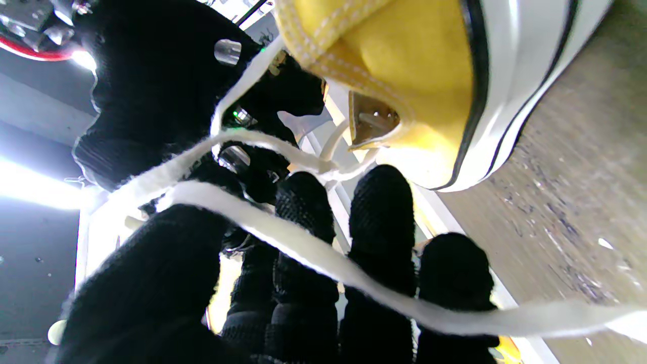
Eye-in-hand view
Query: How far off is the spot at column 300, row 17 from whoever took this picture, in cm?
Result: 5.8
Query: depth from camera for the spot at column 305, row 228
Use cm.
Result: 8.1
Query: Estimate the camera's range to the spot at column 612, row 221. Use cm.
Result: 11.0
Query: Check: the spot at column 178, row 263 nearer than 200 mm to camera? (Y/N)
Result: Y
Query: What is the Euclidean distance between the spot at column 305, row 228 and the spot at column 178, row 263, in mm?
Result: 35
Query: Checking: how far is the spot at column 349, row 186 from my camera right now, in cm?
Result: 58.2
